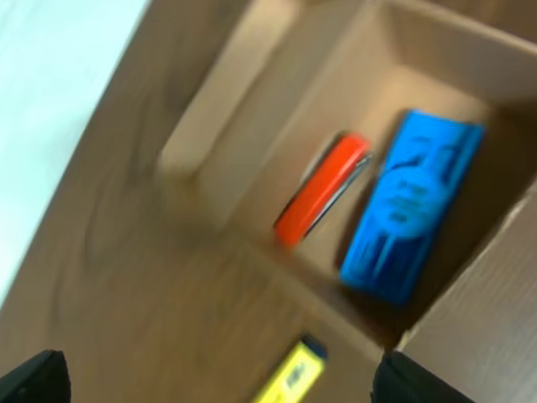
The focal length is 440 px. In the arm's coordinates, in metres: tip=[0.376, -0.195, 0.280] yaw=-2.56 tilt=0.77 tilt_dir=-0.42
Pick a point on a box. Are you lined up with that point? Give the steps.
Box: pixel (376, 54)
Spot straight below the gripper: (375, 322)
Error right in the picture: about 0.015 m
Error up in the picture: about 0.191 m
Picture right, in the arm's axes = (cos(yaw), sin(yaw)) = (cos(-2.56), sin(-2.56)) = (-0.836, -0.549)
Picture up, in the arm's axes = (-sin(yaw), cos(yaw)) = (0.549, -0.836)
Move = error right * picture right + error up * picture up = 0.015 * (-0.836, -0.549) + 0.191 * (0.549, -0.836) = (0.092, -0.168) m
Goal = tip + move = (0.376, -0.195) + (0.092, -0.168) = (0.468, -0.363) m
Length of the move = sqrt(0.092^2 + (-0.168)^2) = 0.192 m
Lined up (within 0.02 m)? 0.192 >= 0.02, so no
